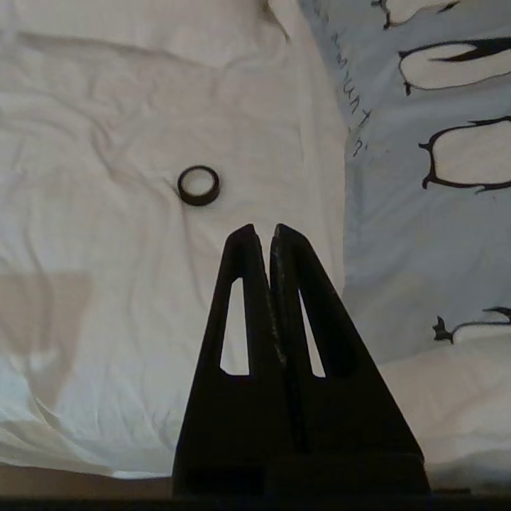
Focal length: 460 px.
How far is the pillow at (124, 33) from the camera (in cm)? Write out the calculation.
True span ≈ 37.0 cm
Edges: (26, 33), (259, 33)
Apparent span = 259 - 26 = 233 px
Distance from the camera = focal length * true span / apparent span = 460 * 37.0 / 233 = 73.0 cm
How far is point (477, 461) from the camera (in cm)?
48.0
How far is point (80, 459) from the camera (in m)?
0.504
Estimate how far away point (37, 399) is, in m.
0.482
